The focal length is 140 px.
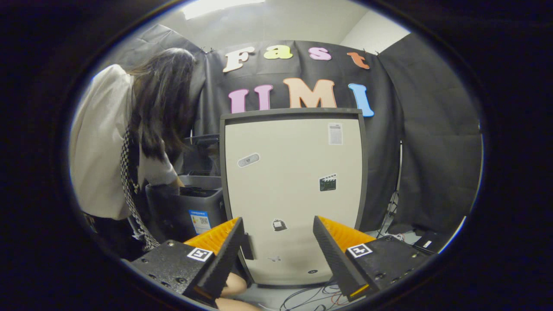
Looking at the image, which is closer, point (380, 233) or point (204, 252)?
point (204, 252)

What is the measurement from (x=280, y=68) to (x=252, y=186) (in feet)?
2.39

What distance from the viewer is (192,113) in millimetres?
649

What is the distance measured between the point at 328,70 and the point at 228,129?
73.0cm

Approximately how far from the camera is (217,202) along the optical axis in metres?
0.33

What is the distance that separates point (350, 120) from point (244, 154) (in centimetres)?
23.7

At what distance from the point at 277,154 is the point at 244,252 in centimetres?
31.2

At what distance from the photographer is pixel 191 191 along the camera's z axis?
0.34 meters

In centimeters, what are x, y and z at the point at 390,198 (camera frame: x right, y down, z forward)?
(73.5, 28.7, 71.1)

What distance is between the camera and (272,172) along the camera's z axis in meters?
0.28

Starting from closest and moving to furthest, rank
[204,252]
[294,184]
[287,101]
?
[204,252] → [294,184] → [287,101]

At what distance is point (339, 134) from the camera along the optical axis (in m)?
0.27

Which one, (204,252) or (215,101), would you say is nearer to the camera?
(204,252)

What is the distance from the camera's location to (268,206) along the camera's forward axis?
0.29 m

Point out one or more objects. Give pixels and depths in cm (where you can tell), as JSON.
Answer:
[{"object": "washer", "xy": [294, 190], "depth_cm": 28.4}, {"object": "person", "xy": [125, 142]}, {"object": "dark grey bin", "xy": [185, 211], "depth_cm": 29.8}]

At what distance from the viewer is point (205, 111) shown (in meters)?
0.67

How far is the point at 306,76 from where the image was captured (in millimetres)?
622

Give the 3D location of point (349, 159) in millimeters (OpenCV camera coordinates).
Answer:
(144, -4, 274)
